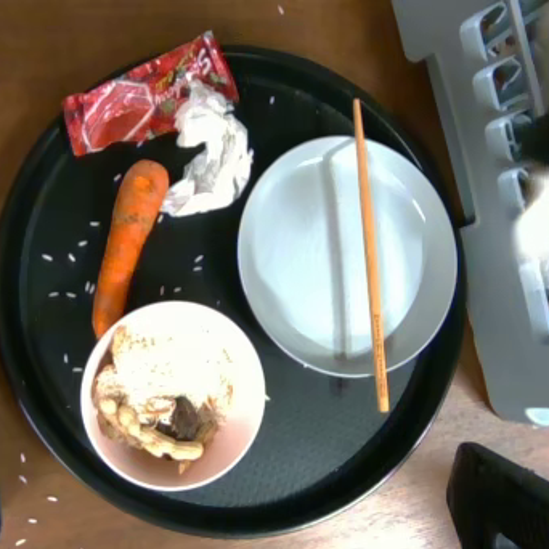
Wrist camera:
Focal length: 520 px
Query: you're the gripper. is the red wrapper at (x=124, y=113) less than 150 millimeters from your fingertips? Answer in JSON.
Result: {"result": false}
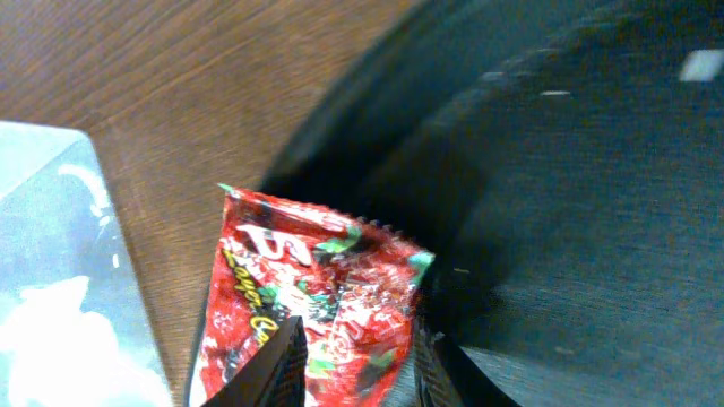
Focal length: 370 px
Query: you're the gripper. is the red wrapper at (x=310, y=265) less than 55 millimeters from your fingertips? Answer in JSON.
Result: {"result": true}
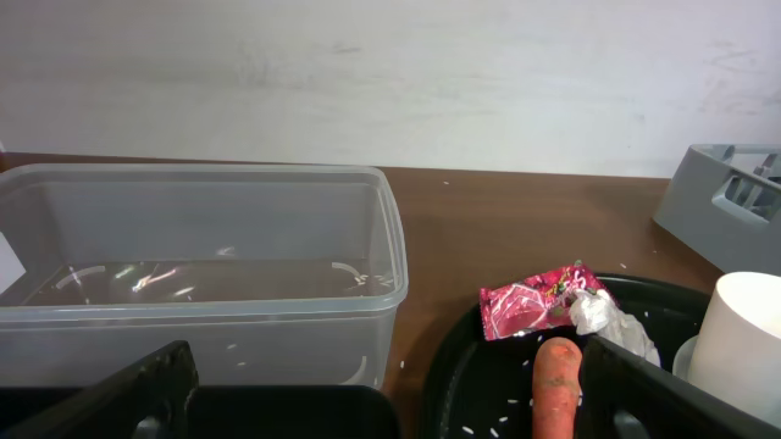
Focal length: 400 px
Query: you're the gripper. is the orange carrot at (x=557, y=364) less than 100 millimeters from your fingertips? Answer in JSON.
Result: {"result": false}
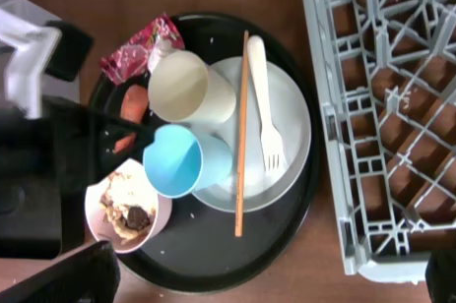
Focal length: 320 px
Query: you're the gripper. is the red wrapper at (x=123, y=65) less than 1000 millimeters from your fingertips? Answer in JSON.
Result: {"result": true}
